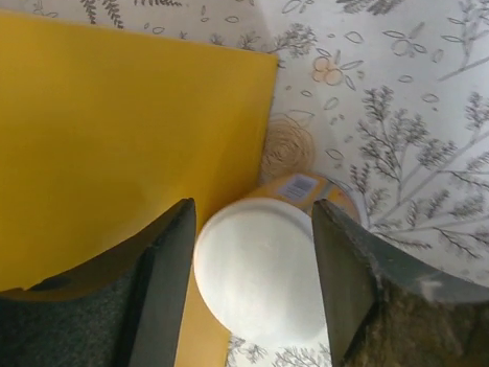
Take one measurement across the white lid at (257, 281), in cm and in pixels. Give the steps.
True span ~ 6.5 cm
Edge pixels: (245, 200), (267, 345)
Span in the image = sqrt((267 - 245)**2 + (345 - 200)**2) = 147 px
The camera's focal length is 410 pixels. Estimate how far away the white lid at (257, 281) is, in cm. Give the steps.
Depth = focal length * true span / span in the image = 410 * 6.5 / 147 = 18.1 cm
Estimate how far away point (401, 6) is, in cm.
20.1
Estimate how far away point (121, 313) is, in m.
0.068
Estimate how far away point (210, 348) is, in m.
0.244
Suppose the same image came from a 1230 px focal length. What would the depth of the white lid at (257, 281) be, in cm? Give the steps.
Depth = focal length * true span / span in the image = 1230 * 6.5 / 147 = 54.4 cm
